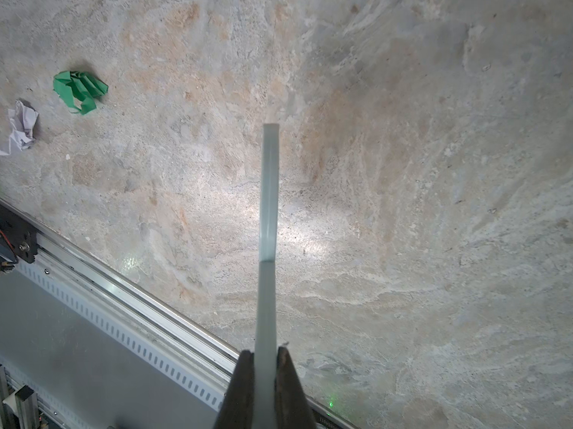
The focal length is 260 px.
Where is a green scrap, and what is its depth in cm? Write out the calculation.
Location: (78, 86)
Opposite edges: (66, 104), (88, 73)
Size in the image = sqrt((88 - 66)^2 + (104 - 73)^2) = 38 px
Actual size ≈ 3.9 cm
Depth = focal length * actual size / size in the image = 260 * 3.9 / 38 = 26.7 cm
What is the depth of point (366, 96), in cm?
19.9
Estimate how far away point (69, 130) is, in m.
0.318
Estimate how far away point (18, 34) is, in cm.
29.6
